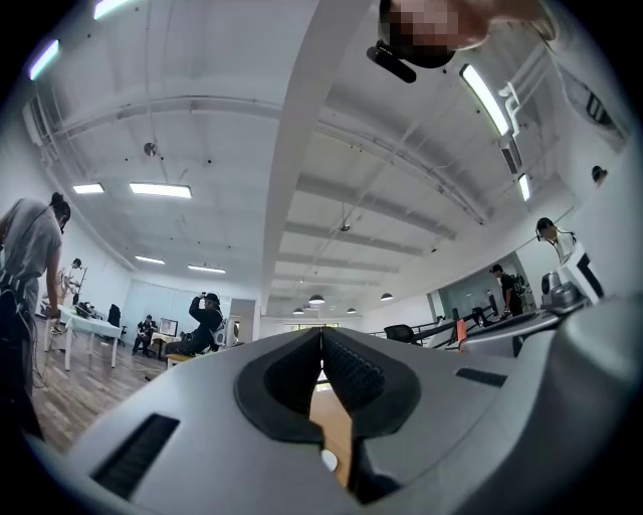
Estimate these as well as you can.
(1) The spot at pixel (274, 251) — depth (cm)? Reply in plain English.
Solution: The distance from the camera to the spot at pixel (274, 251) is 198.7 cm.
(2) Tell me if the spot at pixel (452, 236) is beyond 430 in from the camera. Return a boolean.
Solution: False
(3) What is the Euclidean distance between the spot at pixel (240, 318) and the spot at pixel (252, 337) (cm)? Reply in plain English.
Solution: The estimated distance from the spot at pixel (252, 337) to the spot at pixel (240, 318) is 85.7 cm.
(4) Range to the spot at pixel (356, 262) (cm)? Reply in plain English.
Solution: The distance between the lens and the spot at pixel (356, 262) is 616.7 cm.
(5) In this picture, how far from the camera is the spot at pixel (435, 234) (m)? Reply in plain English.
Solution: The spot at pixel (435, 234) sits 4.307 m from the camera.
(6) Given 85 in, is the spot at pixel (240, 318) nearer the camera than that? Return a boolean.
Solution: False
